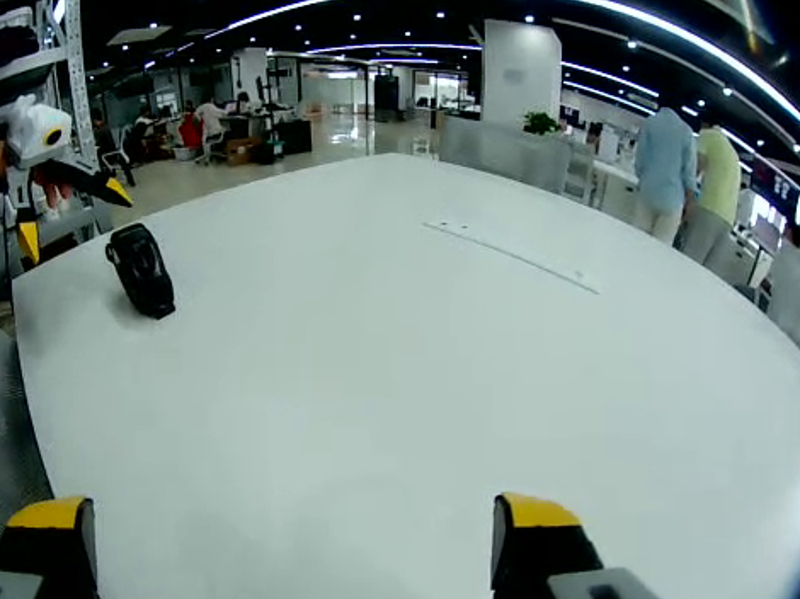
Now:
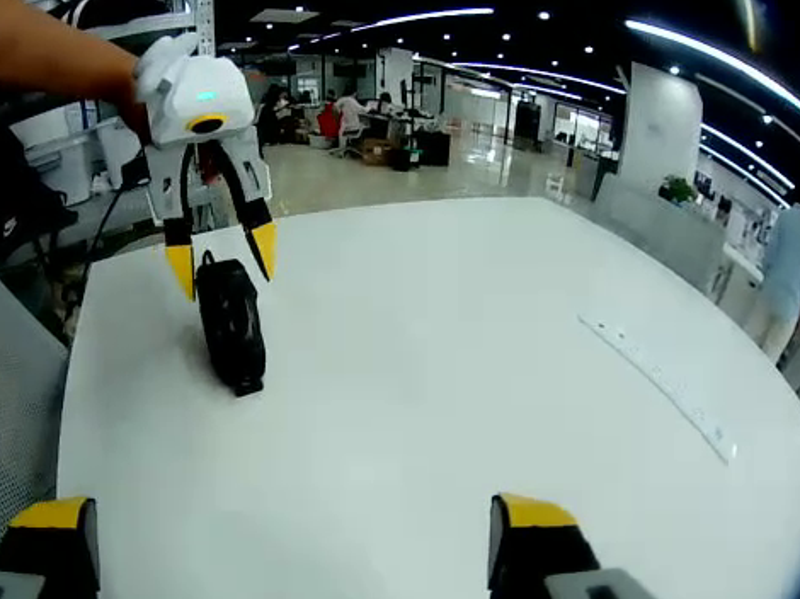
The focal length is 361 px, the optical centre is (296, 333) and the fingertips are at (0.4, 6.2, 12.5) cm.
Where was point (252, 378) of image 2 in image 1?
[166, 302]
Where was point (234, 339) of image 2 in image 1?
[147, 275]
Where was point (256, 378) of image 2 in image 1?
[169, 302]
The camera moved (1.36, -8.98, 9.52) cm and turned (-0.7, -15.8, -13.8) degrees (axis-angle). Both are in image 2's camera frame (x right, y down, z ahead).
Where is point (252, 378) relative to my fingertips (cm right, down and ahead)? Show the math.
Same point in image 1: (166, 302)
Lens distortion: small
With the camera's turn undone = (166, 302) rotated by (0.7, 15.8, 13.8) degrees = (281, 282)
Disparity in y = 282 - 378 = -96 px
Pixels from centre = 282 - 333 = -51 px
Depth = (focal length * move down - pixels from centre * move ahead) / disparity = (361 * (-8.98) - (-51) * 9.52) / (-96) = (-3241.78 - (-485.52)) / (-96) = -2756.26 / (-96) = 28.7 cm
Right of the camera = (x - centre x) * depth / focal length = (252 - 296) * 28.7 / 361 = -3.5 cm
Down from the camera = (y - centre y) * depth / focal length = (378 - 333) * 28.7 / 361 = 3.6 cm
Offset = (right, down, depth) - fingertips = (-3.5, 3.6, 28.7) - (0.4, 6.2, 12.5) = (-3.9, -2.6, 16.2) cm
Between the fingers? no
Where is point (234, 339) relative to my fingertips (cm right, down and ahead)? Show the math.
Same point in image 1: (147, 275)
Lens distortion: too large to triangulate
Depth by eye ~ 28.4 cm
Right of the camera = (x - centre x) * depth / focal length = (234 - 296) * 28.4 / 361 = -4.9 cm
Down from the camera = (y - centre y) * depth / focal length = (339 - 333) * 28.4 / 361 = 0.5 cm
Offset = (right, down, depth) - fingertips = (-4.9, 0.5, 28.4) - (0.4, 6.2, 12.5) = (-5.3, -5.7, 15.9) cm
Between the fingers? no
